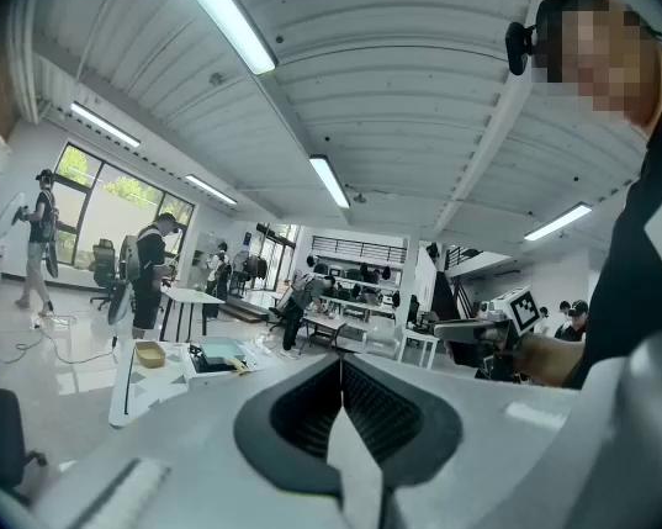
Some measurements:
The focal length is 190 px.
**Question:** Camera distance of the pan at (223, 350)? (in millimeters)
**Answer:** ~715 mm

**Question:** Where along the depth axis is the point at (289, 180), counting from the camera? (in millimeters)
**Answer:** ~3070 mm

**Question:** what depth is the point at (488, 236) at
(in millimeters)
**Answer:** ~3107 mm

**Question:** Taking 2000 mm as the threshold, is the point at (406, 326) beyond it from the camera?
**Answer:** yes

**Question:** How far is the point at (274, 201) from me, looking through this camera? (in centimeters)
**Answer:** ~404.8 cm

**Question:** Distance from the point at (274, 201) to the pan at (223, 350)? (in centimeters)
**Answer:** ~388.3 cm

